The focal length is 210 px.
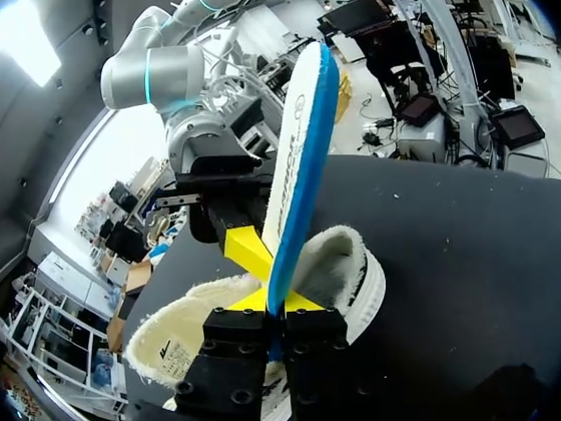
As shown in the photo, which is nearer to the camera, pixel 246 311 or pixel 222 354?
pixel 222 354

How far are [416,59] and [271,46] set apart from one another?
192.05 inches

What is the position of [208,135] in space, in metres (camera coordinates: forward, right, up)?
(0.236, -0.087, 0.091)

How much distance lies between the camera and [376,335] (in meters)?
0.131

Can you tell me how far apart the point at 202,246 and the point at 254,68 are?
158.7cm

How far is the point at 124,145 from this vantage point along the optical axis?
3379 millimetres

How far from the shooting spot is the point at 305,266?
0.184 meters

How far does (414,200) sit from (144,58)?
35.4cm

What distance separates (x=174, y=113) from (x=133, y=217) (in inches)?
164.53

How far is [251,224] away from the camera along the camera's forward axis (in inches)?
6.12

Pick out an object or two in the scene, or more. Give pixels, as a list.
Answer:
- shoe (350, 268)
- blue-edged insole (300, 147)

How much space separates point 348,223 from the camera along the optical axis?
0.719 feet

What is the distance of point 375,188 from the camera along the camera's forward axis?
22.1 cm

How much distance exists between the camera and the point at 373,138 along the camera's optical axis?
1.435 meters

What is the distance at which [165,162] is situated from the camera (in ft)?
12.648

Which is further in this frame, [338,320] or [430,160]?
[430,160]

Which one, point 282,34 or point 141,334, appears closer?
point 141,334

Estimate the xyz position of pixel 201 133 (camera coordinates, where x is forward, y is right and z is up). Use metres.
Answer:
(0.238, -0.097, 0.095)
